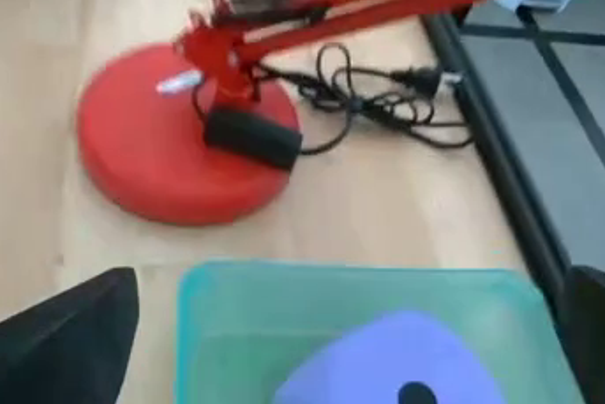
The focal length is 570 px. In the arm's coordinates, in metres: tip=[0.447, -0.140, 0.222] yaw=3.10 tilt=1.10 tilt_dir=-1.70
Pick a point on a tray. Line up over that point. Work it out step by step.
Tray: at (231, 383)
Spot straight below the gripper: below the image
Gap right in the image ~ -0.006 m
Gap up in the image ~ 0.067 m
Image right, in the arm's axes = (cos(yaw), sin(yaw)) = (cos(3.10), sin(3.10)) = (-0.999, 0.042)
Image up, in the arm's axes = (-sin(yaw), cos(yaw)) = (-0.042, -0.999)
Move = gap right * image right + gap up * image up = -0.006 * (-0.999, 0.042) + 0.067 * (-0.042, -0.999) = (0.003, -0.067) m
Goal = tip + move = (0.447, -0.140) + (0.003, -0.067) = (0.450, -0.207) m
Distance to move = sqrt(0.003**2 + (-0.067)**2) = 0.067 m
Lined up already (within 0.02 m)? 0.067 >= 0.02, so no
